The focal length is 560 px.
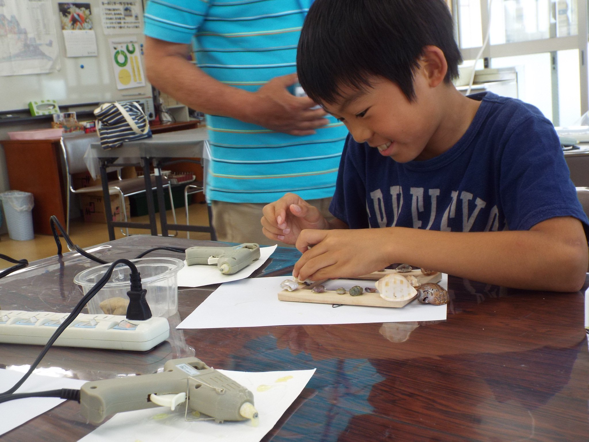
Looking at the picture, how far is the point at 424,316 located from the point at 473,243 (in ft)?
0.48

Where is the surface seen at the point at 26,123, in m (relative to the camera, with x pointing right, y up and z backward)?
(-2.16, 0.79, -4.48)

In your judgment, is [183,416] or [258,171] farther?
[258,171]

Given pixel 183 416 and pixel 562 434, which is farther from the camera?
pixel 183 416

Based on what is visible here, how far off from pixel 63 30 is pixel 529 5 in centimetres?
404

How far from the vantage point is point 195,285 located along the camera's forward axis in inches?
33.5

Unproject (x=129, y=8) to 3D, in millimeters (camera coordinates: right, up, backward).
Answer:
(-1539, 1979, -5191)

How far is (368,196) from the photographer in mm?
1100

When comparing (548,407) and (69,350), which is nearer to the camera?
(548,407)

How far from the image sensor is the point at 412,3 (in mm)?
808

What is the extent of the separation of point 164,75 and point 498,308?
0.84 meters

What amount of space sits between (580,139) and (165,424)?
81.6 inches

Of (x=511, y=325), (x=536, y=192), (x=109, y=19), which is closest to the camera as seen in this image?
(x=511, y=325)

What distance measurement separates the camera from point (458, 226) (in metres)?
0.94

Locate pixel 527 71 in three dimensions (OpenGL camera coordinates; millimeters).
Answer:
(2118, 1361, -5066)

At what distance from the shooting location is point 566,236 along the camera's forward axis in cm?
72

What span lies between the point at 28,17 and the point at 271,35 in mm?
4090

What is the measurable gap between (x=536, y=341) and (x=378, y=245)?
9.4 inches

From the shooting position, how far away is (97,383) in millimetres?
468

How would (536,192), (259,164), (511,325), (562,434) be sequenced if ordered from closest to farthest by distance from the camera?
(562,434)
(511,325)
(536,192)
(259,164)

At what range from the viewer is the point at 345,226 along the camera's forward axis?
3.80 ft

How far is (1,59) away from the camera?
13.9ft

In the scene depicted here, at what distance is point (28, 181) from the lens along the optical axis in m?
4.31
